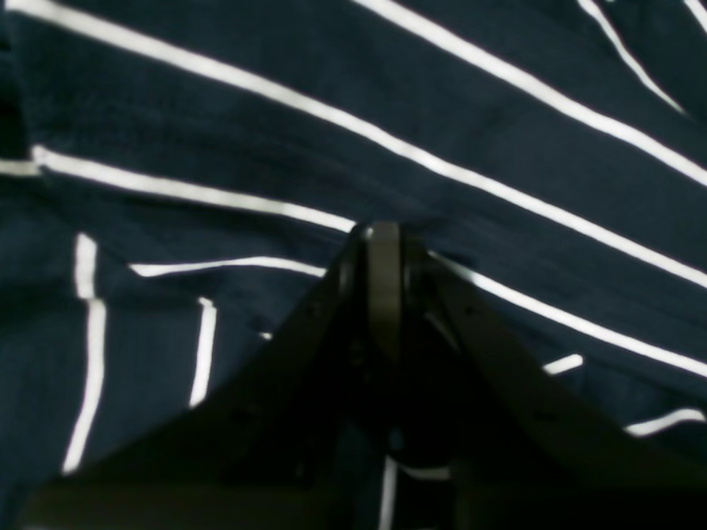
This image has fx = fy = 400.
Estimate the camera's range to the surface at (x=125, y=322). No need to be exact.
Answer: 5 inches
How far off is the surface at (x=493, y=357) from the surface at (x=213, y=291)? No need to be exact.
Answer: 4 inches
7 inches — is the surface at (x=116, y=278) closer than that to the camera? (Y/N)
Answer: Y
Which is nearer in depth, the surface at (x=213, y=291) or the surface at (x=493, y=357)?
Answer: the surface at (x=493, y=357)
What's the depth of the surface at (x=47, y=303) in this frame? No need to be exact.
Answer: 5 inches
